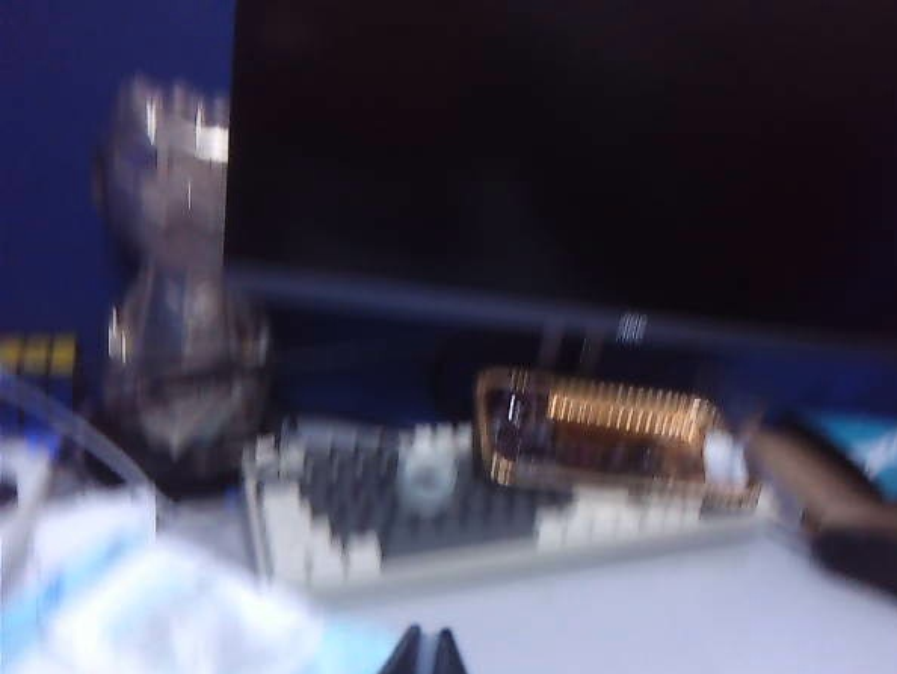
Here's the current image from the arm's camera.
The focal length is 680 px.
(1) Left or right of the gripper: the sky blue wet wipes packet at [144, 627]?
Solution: For the sky blue wet wipes packet at [144, 627], it's left.
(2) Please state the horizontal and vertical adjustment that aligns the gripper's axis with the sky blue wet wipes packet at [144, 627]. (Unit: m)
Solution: Aligning the claw with the sky blue wet wipes packet at [144, 627] in the tool frame takes 0.165m left and 0.197m down.
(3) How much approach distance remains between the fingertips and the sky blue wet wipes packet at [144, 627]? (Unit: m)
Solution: I'd say 0.167m.
